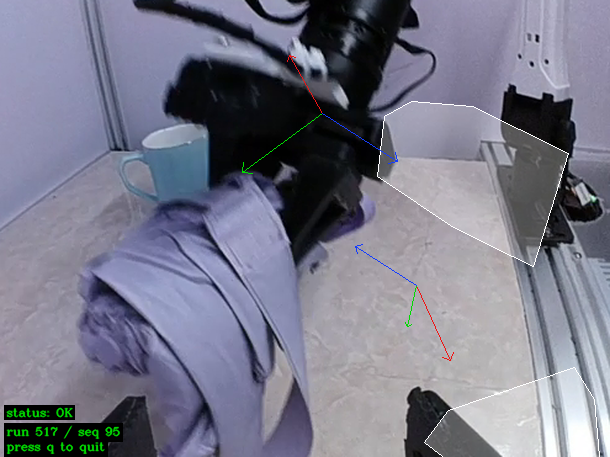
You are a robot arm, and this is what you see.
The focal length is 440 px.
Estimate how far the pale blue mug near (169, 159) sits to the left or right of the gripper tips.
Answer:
11.9 cm to the left
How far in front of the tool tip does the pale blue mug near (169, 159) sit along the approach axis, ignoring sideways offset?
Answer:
Roughly 40.2 cm
